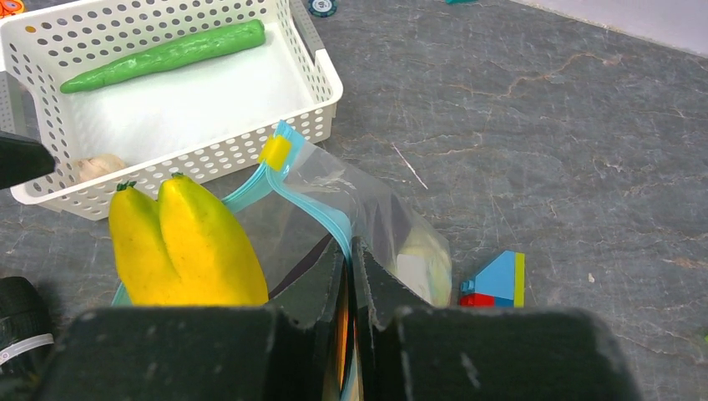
The axial distance from the jaws to the blue block at pixel (495,277) is 8.1 centimeters.
The axial distance from the jaws to the white basket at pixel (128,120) is 25.0 centimeters.
From the fingertips, the distance to the green cucumber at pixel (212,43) comes to 38.3 centimeters.
The horizontal offset in the image from the tool tip to the blue block at pixel (495,277) is 14.0 centimeters right.
